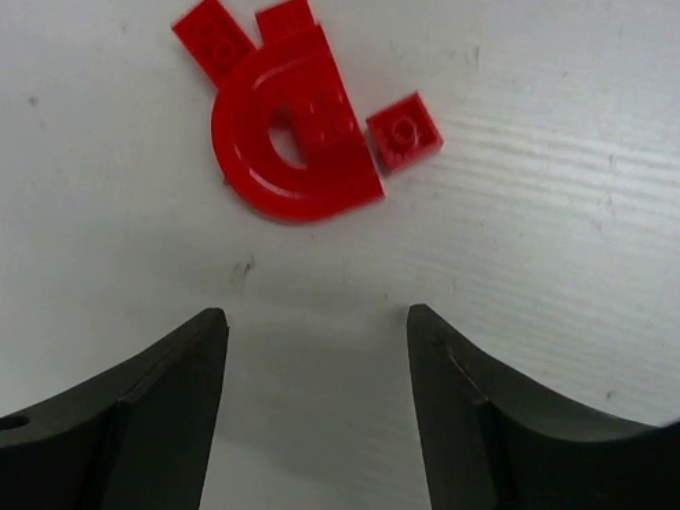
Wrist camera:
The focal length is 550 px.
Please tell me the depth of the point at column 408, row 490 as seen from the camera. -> Around 15.9 cm.
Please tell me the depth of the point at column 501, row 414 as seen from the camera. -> Around 7.5 cm.
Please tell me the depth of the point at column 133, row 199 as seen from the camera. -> Around 16.7 cm.
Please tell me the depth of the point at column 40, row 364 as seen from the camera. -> Around 17.2 cm.
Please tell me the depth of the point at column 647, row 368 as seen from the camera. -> Around 15.1 cm.
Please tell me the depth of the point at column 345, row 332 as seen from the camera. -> Around 16.0 cm.
